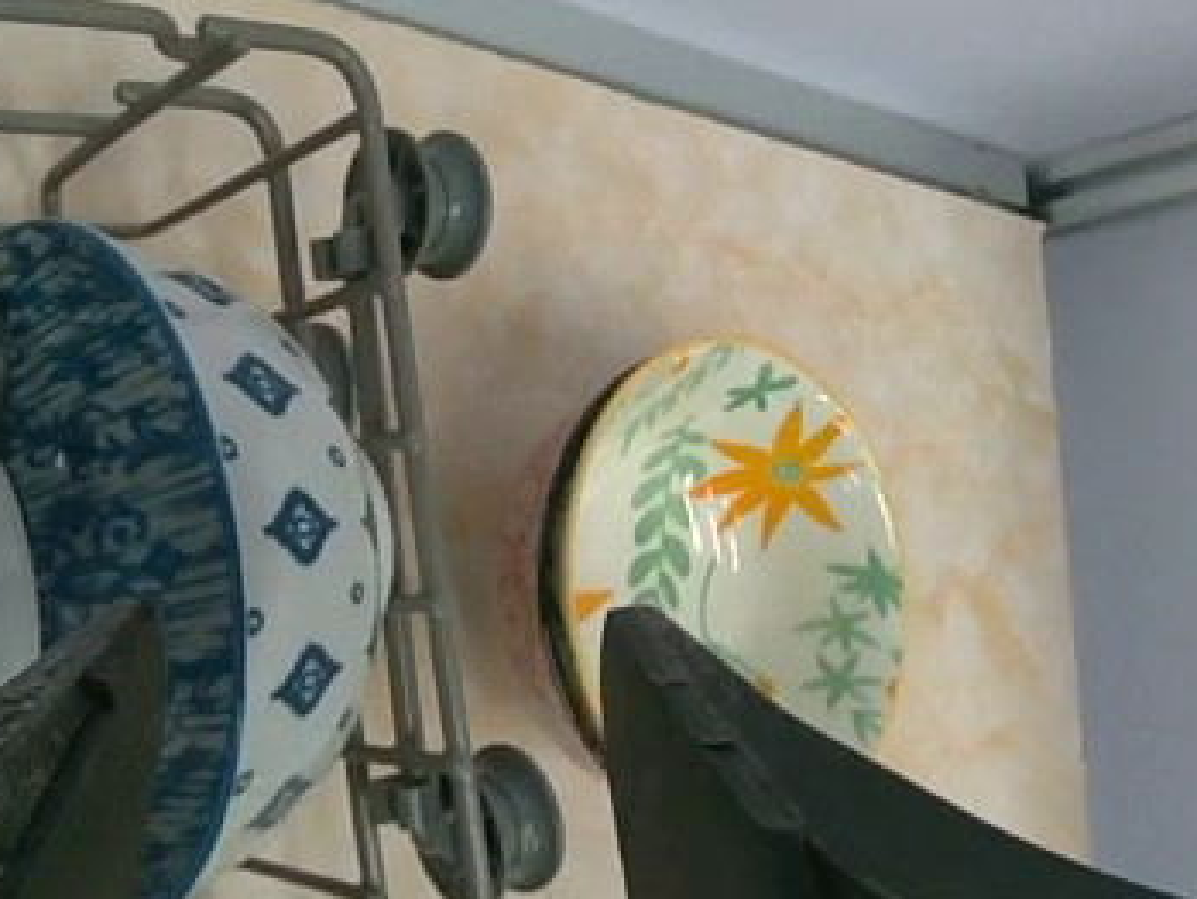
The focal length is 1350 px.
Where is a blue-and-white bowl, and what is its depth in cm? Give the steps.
Position in the image: (190, 478)
Edges: (114, 243), (289, 806)
Size in the image = √((289 − 114)² + (806 − 243)²) = 590 px
Physical size ≈ 8.8 cm
Depth = focal length × physical size / size in the image = 1350 × 8.8 / 590 = 20.1 cm
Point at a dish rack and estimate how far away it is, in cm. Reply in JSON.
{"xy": [478, 814], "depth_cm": 24.0}
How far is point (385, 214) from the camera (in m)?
0.24
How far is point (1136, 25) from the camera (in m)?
0.47
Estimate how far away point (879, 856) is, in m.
0.07
